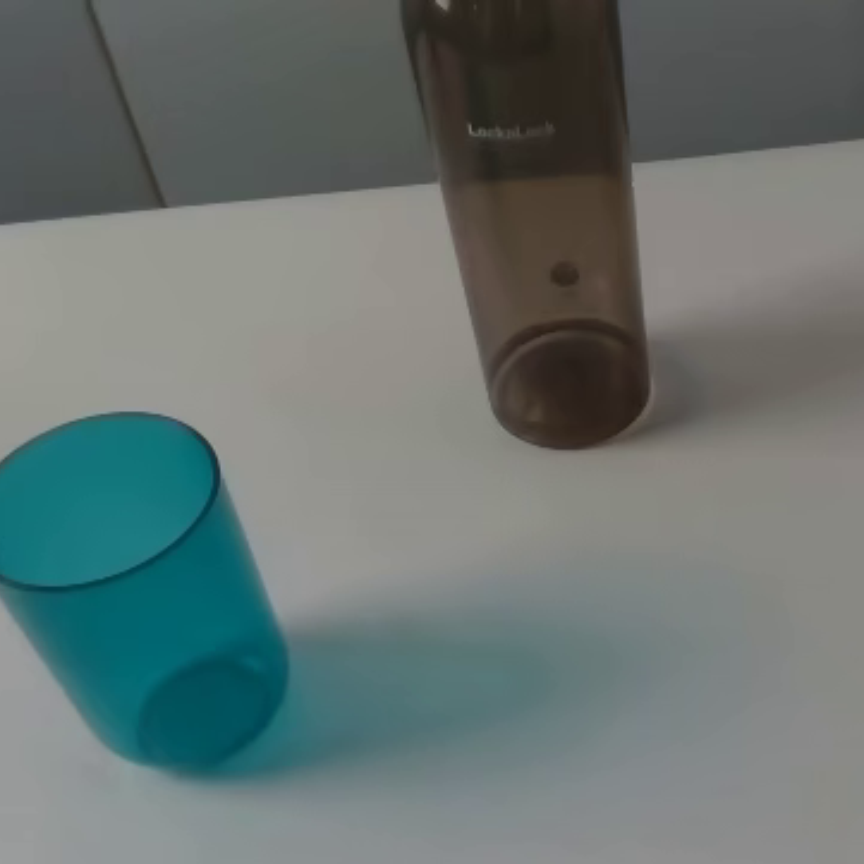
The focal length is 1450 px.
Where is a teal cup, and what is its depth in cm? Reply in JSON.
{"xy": [123, 592], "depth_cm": 36.8}
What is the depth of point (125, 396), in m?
0.538
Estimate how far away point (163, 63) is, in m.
0.724
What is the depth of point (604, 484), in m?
0.495
